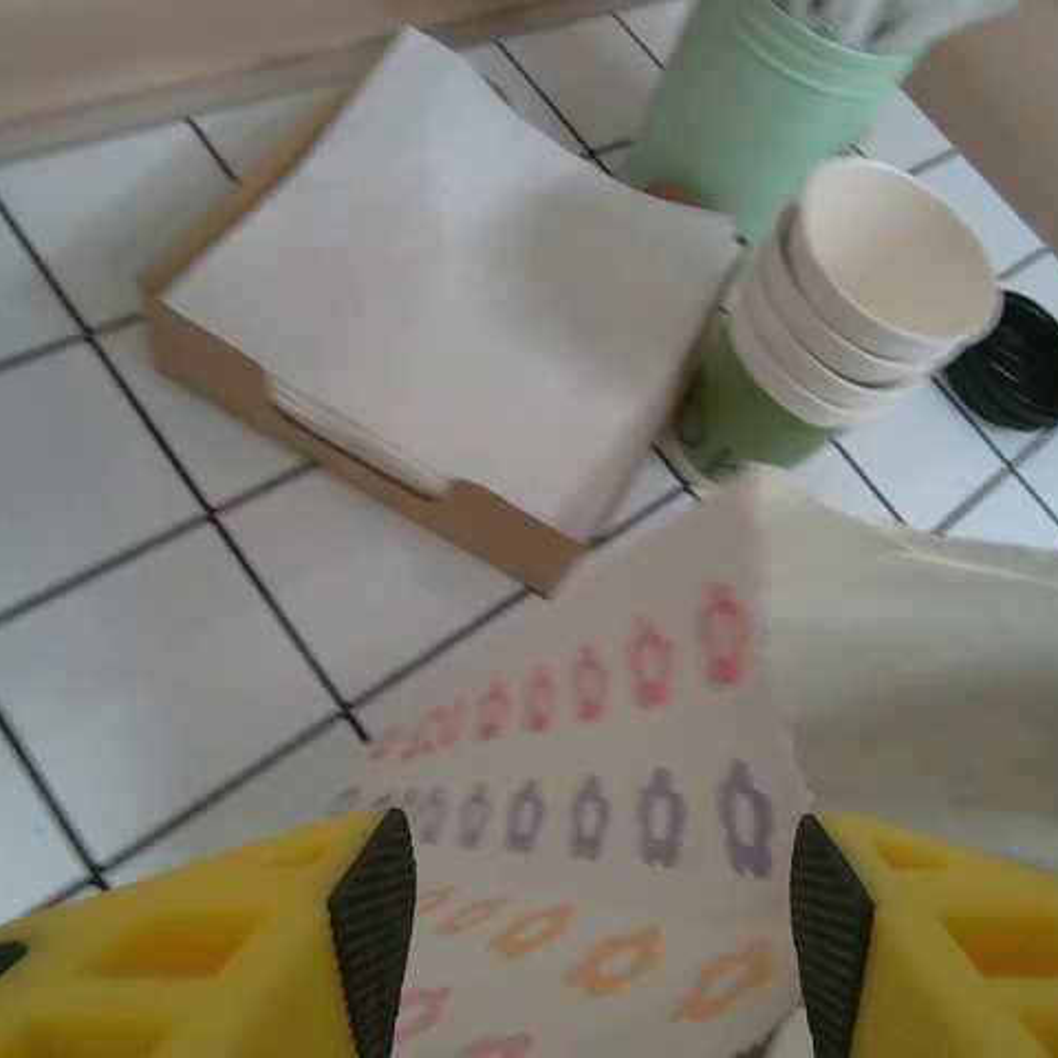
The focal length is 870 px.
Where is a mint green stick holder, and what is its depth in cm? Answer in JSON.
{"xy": [759, 98], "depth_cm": 39.8}
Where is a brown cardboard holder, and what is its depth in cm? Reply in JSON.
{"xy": [470, 516], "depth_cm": 36.3}
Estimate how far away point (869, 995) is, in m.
0.07
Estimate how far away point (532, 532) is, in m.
0.35
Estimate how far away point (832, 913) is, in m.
0.08
